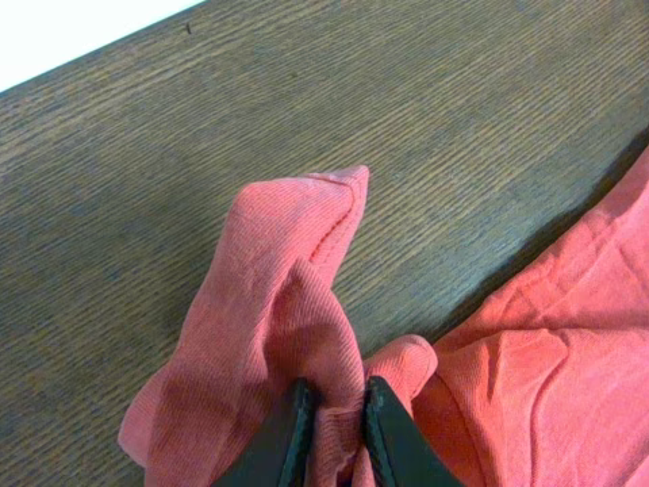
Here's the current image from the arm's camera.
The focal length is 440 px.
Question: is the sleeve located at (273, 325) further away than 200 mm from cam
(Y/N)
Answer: N

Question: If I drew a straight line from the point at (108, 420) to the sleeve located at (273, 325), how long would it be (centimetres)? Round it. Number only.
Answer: 9

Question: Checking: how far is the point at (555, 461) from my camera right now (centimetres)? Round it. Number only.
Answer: 17

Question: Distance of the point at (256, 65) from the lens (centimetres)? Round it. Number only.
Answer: 19

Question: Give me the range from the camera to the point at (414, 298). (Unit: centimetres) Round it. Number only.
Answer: 18

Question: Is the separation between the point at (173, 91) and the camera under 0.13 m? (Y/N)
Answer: N

